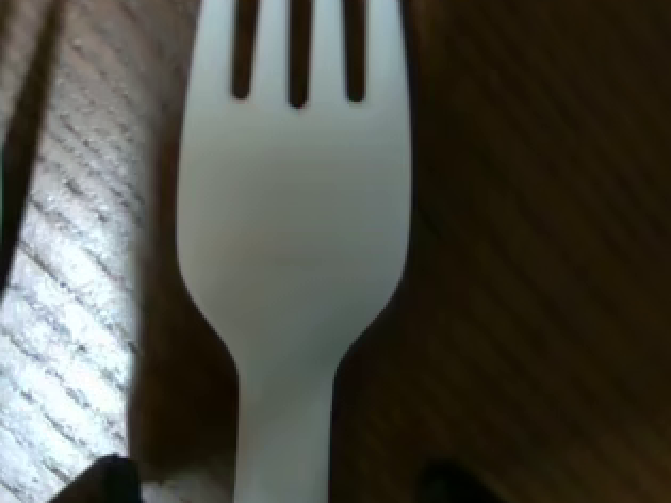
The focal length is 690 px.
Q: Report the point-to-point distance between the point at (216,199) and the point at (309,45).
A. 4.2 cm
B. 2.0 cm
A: B
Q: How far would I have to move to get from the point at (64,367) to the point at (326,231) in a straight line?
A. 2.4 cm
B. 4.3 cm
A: B
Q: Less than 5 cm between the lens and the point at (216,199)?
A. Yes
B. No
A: B
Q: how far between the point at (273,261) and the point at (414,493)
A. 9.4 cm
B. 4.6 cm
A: B
